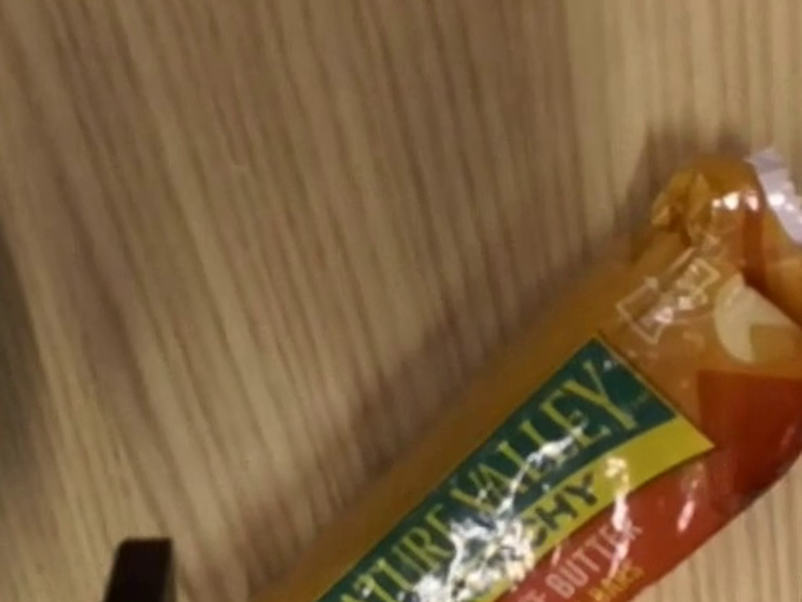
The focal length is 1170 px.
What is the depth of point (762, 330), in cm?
16.5
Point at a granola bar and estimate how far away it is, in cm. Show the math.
Location: (503, 553)
Edges: (466, 389), (633, 596)
Size in the image = √((633 - 466)² + (596 - 389)²) = 266 px
True size ≈ 4.1 cm
Depth = focal length × true size / size in the image = 1170 × 4.1 / 266 = 18.0 cm
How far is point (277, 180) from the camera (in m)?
0.182
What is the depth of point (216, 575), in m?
0.208
